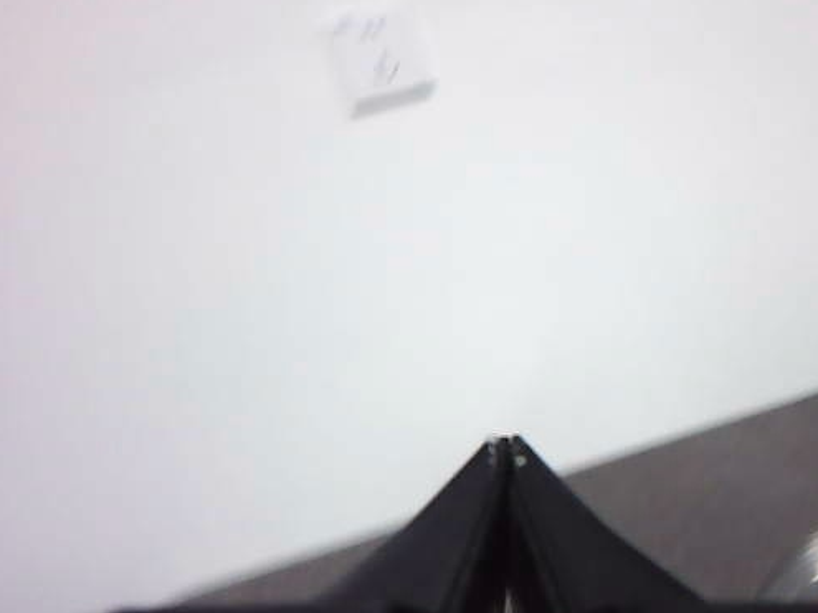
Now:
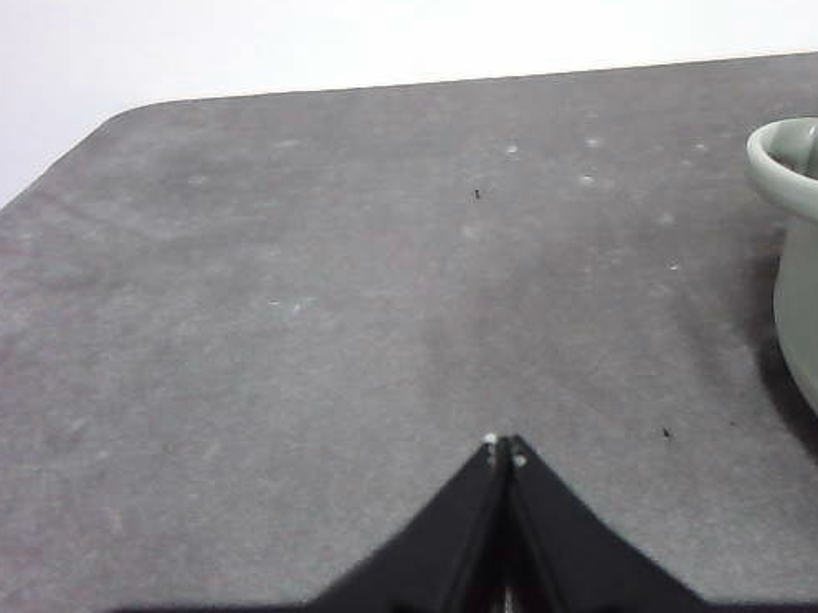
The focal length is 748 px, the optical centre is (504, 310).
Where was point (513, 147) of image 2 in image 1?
hidden
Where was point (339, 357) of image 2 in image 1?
out of view
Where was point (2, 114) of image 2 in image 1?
out of view
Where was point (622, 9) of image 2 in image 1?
[553, 433]
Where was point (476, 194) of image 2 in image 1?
out of view
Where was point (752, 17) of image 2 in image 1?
[656, 413]
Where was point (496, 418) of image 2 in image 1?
out of view
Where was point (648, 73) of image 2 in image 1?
[588, 480]
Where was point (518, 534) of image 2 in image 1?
on the gripper
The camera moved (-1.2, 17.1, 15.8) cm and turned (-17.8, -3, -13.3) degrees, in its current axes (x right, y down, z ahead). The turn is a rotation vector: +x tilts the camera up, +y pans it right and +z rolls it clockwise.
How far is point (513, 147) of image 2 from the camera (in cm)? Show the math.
In image 1: hidden, so can't triangulate
Depth by eye ≈ 56.8 cm
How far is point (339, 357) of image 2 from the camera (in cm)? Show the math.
In image 1: out of view, so can't triangulate
Depth by eye ≈ 35.3 cm
